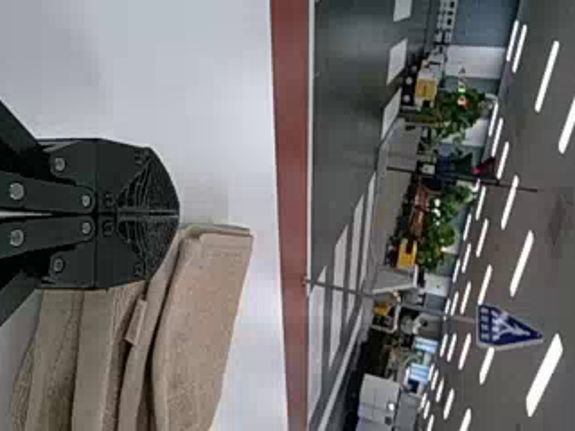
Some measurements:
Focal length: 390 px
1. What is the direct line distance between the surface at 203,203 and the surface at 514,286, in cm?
755.1
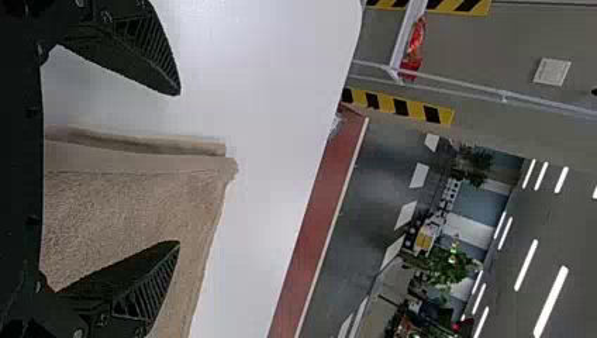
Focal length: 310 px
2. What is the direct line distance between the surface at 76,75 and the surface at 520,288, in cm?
872.4
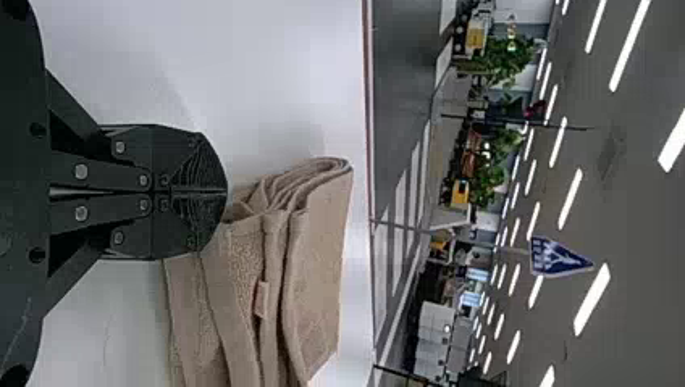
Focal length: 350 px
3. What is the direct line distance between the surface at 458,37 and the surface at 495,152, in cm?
545.5
